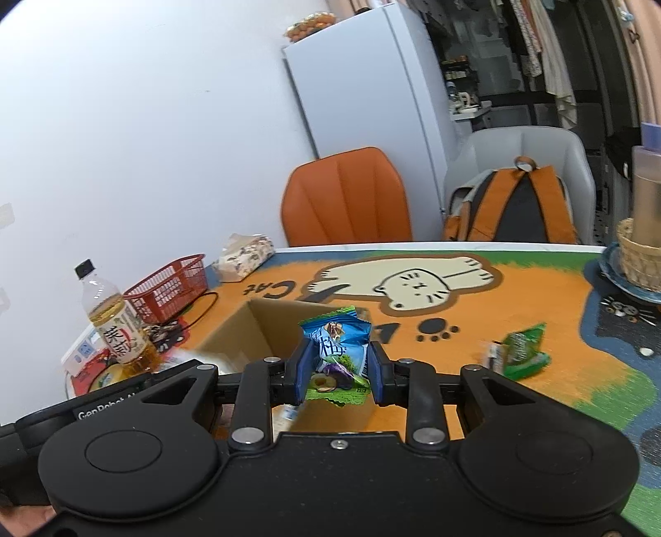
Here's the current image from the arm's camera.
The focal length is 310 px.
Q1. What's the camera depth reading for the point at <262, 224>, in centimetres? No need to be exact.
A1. About 108 centimetres.

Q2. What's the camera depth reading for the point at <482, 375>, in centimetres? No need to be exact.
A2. About 8 centimetres.

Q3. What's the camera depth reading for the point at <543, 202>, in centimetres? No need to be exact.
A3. About 61 centimetres.

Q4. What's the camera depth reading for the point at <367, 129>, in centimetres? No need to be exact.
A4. About 110 centimetres.

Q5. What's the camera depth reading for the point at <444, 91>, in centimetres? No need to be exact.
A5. About 120 centimetres.

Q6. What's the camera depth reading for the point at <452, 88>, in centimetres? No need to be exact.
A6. About 189 centimetres.

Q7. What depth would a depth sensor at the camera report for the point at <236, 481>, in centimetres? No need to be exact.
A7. About 4 centimetres.

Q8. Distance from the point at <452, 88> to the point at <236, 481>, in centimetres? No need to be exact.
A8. About 248 centimetres.

